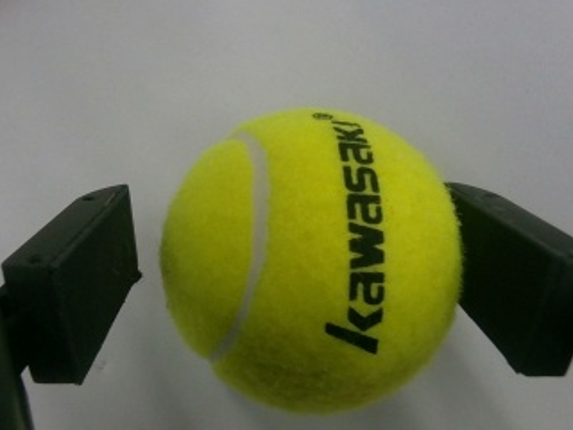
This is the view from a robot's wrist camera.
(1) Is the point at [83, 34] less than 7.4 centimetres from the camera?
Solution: no
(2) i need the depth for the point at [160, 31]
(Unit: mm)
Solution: 139
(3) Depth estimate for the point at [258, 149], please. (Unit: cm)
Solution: 7.9
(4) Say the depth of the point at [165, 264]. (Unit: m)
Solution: 0.083
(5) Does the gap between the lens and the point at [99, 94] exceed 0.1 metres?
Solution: yes
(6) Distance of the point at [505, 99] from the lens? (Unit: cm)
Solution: 13.8
